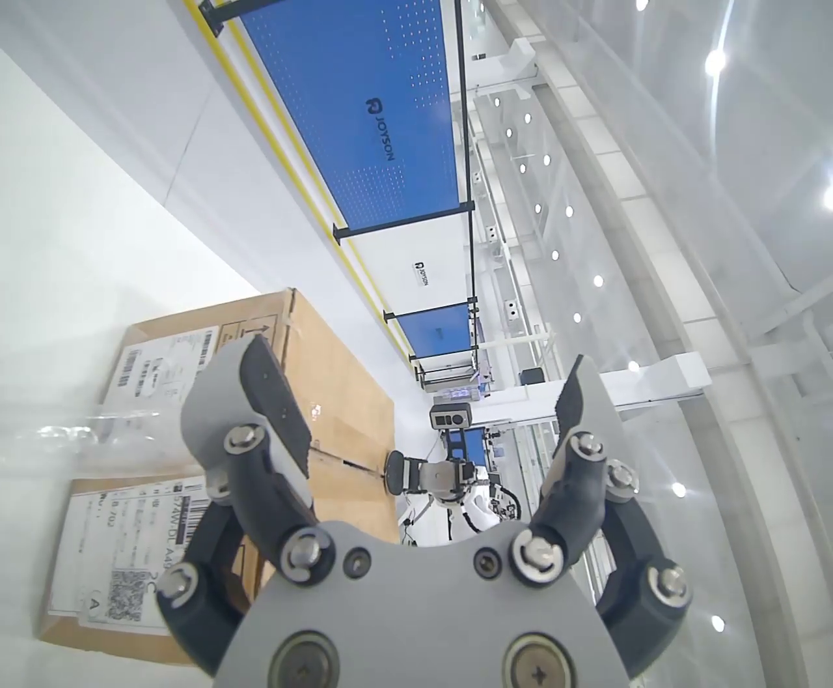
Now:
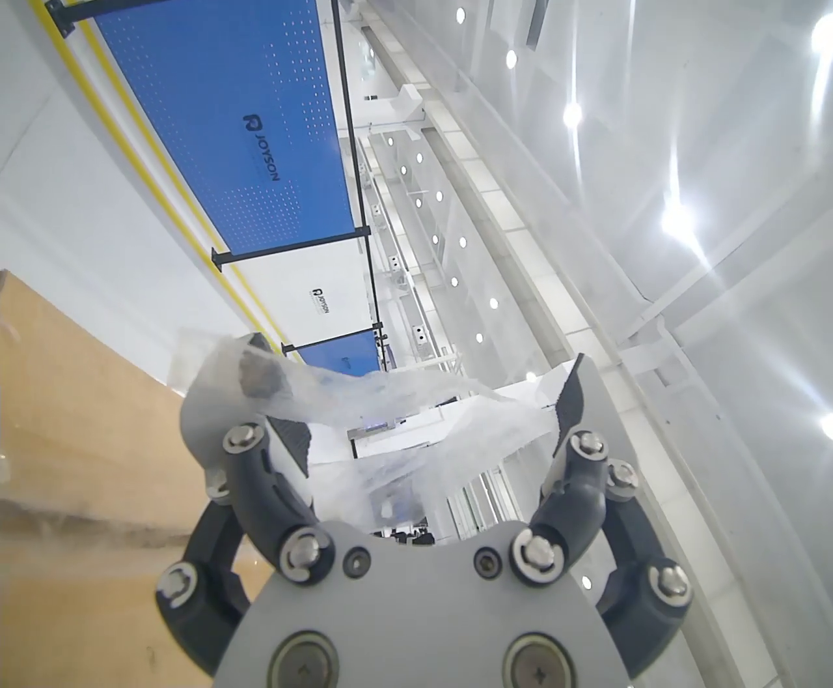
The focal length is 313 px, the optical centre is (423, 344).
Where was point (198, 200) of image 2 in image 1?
[323, 181]
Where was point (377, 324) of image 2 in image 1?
[472, 298]
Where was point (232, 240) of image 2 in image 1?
[350, 216]
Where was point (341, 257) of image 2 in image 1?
[444, 231]
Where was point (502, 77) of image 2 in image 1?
[630, 21]
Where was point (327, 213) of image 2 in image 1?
[434, 188]
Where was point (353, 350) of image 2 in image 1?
[446, 322]
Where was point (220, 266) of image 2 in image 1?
[339, 240]
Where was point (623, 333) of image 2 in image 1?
[759, 327]
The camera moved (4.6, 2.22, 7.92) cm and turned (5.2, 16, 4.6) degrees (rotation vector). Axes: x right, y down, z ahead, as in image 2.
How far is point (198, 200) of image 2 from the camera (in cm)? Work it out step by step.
Match in image 1: (323, 181)
Lens distortion: too large to triangulate
Depth ≈ 188.8 cm
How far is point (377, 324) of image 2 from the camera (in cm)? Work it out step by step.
Match in image 1: (472, 298)
Lens distortion: small
With the camera's turn undone = (472, 298) rotated by (-5.2, -16, -4.6) degrees = (381, 327)
Parallax in x = 381 − 377 = 4 px, too small to triangulate
Depth ≈ 351.9 cm
